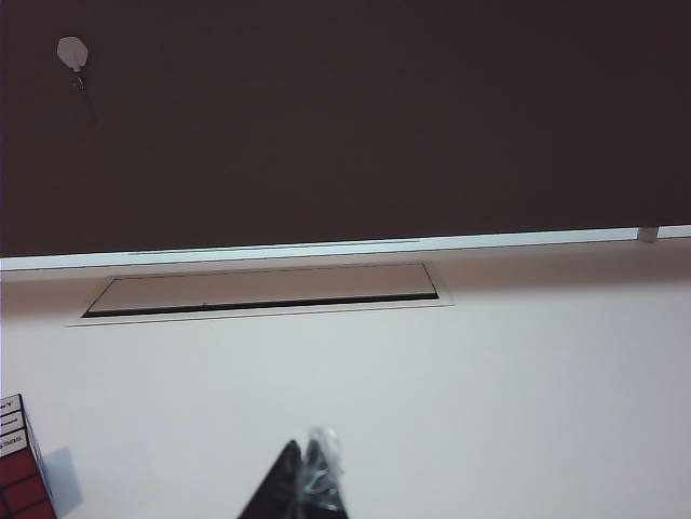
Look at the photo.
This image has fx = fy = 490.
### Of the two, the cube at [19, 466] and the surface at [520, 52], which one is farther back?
The surface at [520, 52].

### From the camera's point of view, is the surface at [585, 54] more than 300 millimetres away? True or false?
True.

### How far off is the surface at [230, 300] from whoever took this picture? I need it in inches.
20.9 inches.

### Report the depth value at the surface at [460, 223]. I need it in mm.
625 millimetres.

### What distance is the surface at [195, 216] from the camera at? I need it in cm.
59.7 centimetres.

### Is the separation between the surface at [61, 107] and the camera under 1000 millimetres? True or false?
True.

